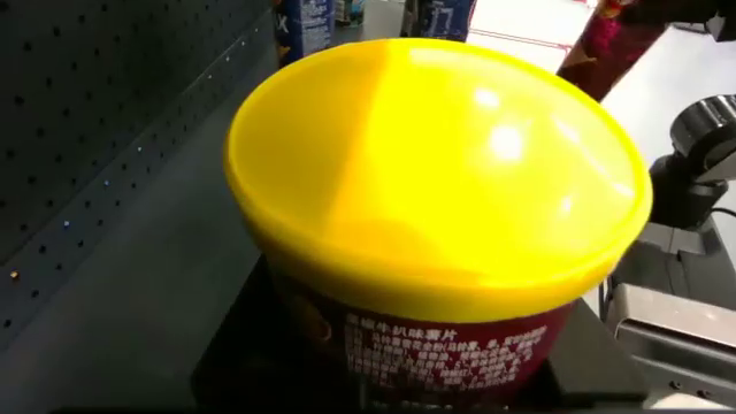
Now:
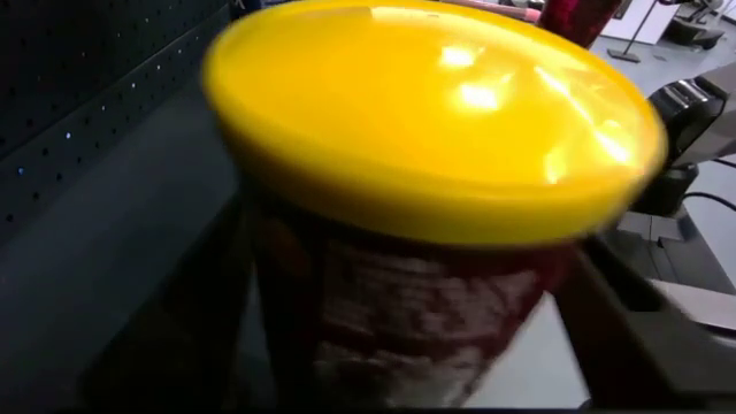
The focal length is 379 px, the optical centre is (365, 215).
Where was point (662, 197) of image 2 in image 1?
[686, 212]
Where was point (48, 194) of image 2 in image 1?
[126, 200]
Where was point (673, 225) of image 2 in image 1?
[695, 239]
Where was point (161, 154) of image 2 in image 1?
[213, 160]
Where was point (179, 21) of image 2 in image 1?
[229, 32]
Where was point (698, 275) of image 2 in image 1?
[713, 291]
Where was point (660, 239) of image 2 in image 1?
[680, 253]
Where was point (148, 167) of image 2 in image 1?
[203, 173]
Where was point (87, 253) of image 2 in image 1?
[158, 253]
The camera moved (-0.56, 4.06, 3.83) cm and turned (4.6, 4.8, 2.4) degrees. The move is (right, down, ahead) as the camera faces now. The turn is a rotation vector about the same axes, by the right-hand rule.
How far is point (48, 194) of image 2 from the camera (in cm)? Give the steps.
Match in image 1: (126, 200)
Lens distortion: small
With the camera's turn undone = (126, 200) rotated by (-4.6, -4.8, -2.4) degrees = (79, 242)
Shift in y = 242 - 194 = 48 px
Pixels from centre = 242 - 215 = 27 px
Depth = (focal length * move down - pixels from centre * move ahead) / shift = (379 * 4.06 - 27 * 3.83) / 48 = (1538.74 - 103.41) / 48 = 1435.33 / 48 = 29.9 cm
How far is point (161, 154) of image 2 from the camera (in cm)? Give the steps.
Match in image 1: (213, 160)
Lens distortion: small
With the camera's turn undone = (213, 160) rotated by (-4.6, -4.8, -2.4) degrees = (175, 197)
Shift in y = 197 - 154 = 43 px
Pixels from centre = 197 - 215 = -18 px
Depth = (focal length * move down - pixels from centre * move ahead) / shift = (379 * 4.06 - (-18) * 3.83) / 43 = (1538.74 - (-68.94)) / 43 = 1607.68 / 43 = 37.4 cm
